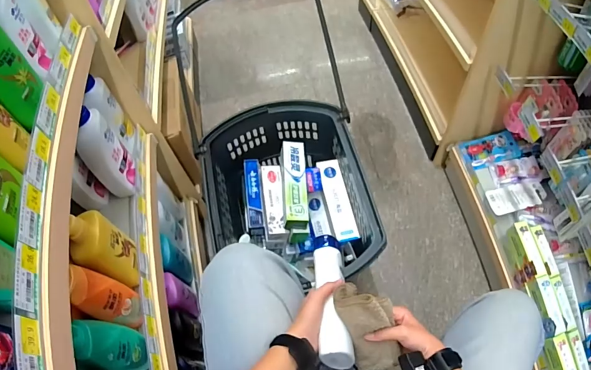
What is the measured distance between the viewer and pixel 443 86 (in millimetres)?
1284

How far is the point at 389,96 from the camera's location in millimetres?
1441

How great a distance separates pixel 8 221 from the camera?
0.306 m

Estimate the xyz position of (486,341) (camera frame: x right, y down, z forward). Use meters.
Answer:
(0.275, 0.219, 0.468)

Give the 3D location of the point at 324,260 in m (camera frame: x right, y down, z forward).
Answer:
(0.046, 0.119, 0.597)

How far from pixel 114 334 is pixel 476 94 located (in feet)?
3.390

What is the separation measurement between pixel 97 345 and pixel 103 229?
0.183 metres

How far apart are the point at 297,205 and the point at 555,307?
2.298 feet

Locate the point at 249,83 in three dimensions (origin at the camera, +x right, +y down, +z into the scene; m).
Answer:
(-0.197, -0.430, 1.576)

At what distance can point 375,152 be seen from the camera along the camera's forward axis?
1.340m

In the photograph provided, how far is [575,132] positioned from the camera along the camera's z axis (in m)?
0.799

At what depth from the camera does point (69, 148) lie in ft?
1.444

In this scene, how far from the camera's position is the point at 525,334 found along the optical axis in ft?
1.542

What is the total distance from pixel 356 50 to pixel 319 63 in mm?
181

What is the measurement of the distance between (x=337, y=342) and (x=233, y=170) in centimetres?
63.4

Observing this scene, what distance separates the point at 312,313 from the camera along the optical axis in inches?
19.95

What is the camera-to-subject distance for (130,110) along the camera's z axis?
0.800 meters

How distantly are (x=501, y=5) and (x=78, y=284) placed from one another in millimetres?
959
